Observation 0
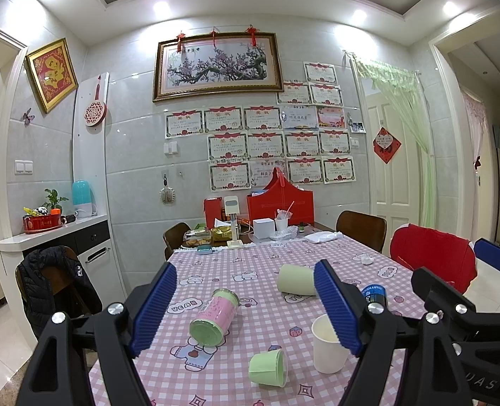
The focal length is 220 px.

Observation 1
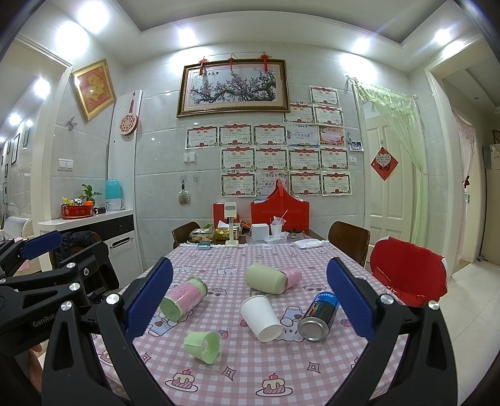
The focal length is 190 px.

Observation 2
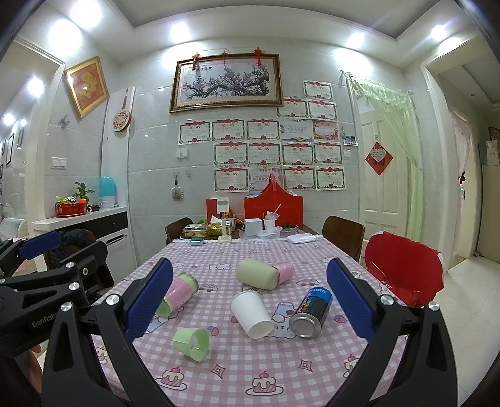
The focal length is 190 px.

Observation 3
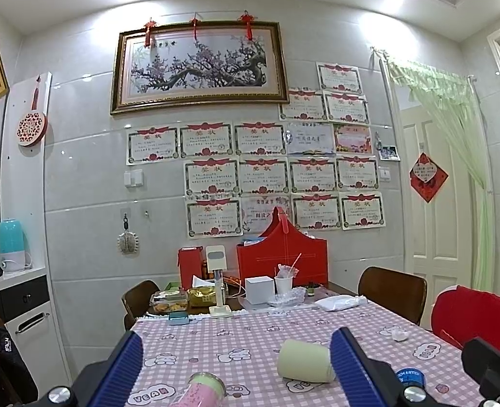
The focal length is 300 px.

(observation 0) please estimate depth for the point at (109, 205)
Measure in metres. The point at (109, 205) sits about 1.438 meters away.
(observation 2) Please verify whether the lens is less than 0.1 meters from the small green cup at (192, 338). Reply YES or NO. NO
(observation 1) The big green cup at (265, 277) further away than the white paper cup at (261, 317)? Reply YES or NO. YES
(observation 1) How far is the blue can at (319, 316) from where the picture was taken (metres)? That's 0.300 meters.
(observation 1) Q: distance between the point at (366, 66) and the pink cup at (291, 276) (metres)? roughly 2.291 meters
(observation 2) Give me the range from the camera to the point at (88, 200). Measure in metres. The point at (88, 200) sits about 1.159 meters away.
